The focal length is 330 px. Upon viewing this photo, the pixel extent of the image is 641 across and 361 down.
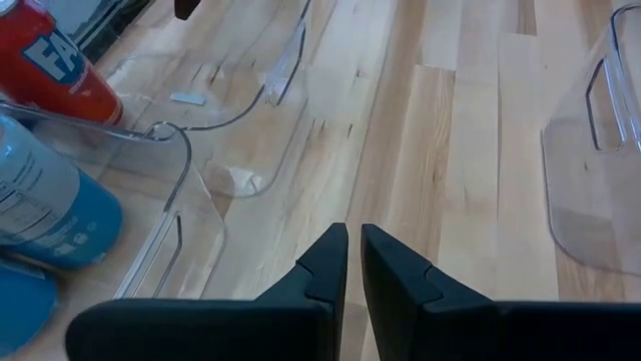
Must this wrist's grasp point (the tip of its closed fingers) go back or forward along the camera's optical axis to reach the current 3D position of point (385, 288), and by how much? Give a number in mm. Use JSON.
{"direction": "back", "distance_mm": 33}

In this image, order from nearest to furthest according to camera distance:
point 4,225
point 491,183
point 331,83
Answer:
point 4,225, point 491,183, point 331,83

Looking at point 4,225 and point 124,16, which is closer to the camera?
point 4,225

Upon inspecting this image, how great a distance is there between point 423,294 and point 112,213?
26.7cm

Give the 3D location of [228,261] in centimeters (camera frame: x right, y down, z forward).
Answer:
(-7.5, 6.1, 25.5)

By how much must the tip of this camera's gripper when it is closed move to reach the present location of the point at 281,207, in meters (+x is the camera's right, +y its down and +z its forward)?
(-0.046, 0.001, 0.168)

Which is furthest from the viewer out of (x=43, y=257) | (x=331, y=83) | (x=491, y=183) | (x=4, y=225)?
(x=331, y=83)

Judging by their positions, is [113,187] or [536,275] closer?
[536,275]

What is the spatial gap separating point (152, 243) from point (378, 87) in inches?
10.26

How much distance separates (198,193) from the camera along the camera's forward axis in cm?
28.7

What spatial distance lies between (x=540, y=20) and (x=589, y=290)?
0.32m

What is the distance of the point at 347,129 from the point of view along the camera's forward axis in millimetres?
317

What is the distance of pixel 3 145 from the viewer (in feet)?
0.56

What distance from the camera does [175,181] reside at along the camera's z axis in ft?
0.96

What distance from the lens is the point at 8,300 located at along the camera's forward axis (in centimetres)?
20.1

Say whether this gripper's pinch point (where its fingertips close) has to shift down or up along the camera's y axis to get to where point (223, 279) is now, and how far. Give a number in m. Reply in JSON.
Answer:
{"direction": "down", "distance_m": 0.054}

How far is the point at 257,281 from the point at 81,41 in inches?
13.89

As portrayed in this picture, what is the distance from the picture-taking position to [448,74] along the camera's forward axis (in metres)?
0.35

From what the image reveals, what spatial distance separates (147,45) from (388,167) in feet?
1.07

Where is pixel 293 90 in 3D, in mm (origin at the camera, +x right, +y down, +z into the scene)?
(-32, -99, 345)

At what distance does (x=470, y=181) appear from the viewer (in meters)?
0.28

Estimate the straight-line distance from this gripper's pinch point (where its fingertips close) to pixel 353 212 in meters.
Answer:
0.16

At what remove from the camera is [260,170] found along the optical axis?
11.66 inches

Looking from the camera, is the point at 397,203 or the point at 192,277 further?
the point at 397,203

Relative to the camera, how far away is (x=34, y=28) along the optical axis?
8.89 inches

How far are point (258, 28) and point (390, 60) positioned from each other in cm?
16.8

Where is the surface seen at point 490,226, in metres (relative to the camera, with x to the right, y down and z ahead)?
(0.136, 0.035, 0.263)
